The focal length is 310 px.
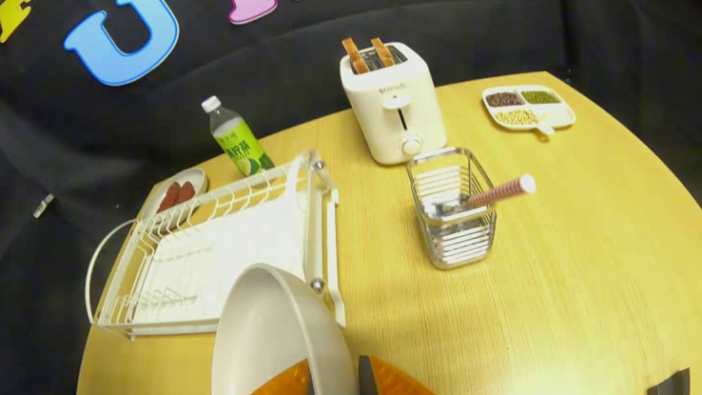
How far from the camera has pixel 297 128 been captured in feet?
2.288

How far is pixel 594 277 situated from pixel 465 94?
0.490 m

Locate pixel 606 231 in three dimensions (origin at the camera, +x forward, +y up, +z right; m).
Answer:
(0.274, -0.032, 0.300)

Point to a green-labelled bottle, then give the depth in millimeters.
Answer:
[236, 137], 488 millimeters

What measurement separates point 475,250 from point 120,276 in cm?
54.5

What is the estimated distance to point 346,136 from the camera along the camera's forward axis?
599mm

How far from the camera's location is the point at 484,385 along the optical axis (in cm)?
20.5

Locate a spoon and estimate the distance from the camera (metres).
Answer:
(495,193), 0.233 metres

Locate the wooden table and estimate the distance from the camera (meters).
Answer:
[585,292], 0.233 meters

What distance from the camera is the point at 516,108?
475 mm

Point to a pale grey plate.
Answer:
(276, 339)

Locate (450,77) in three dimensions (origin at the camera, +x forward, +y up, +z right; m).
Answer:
(0.728, 0.364, 0.254)

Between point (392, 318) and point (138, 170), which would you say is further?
point (138, 170)

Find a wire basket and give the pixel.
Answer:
[454, 211]

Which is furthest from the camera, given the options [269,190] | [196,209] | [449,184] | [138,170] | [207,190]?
[138,170]

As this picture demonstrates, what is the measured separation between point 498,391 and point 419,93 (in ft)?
1.309

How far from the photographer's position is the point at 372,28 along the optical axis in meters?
0.623

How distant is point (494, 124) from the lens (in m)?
0.490

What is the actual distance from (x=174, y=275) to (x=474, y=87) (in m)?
0.730

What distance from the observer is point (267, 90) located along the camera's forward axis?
70.4 centimetres

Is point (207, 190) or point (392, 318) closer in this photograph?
point (392, 318)

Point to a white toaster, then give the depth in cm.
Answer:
[393,104], 39.0 cm

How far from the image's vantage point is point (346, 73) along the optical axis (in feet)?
1.472
